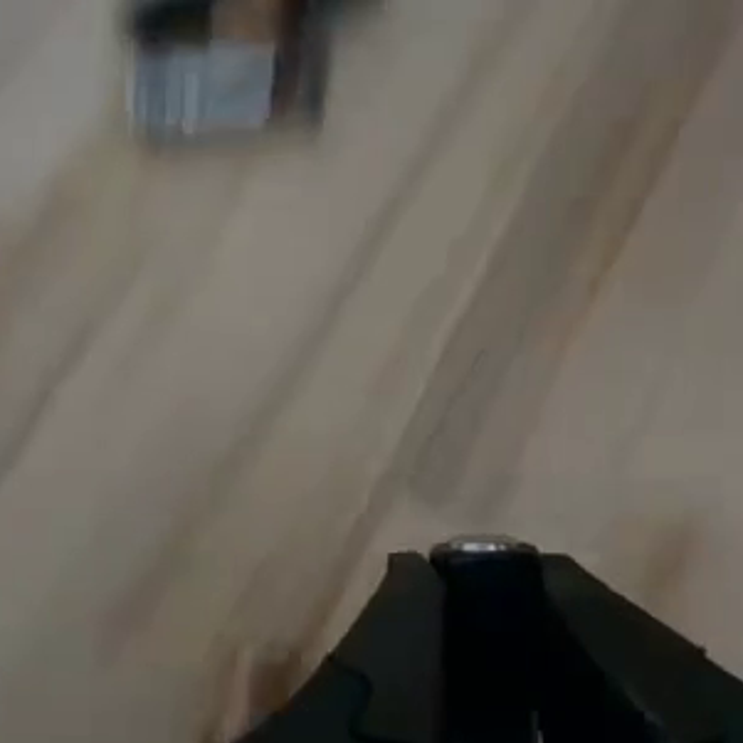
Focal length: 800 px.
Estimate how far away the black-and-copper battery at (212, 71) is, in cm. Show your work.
Physical size ≈ 4.4 cm
Edges: (129, 71), (327, 71)
Size in pixels = 327 - 129 = 198 px
Depth = focal length × physical size / size in pixels = 800 × 4.4 / 198 = 17.8 cm
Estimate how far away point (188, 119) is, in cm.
17.8
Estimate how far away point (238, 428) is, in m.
0.166
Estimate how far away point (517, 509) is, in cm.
16.9
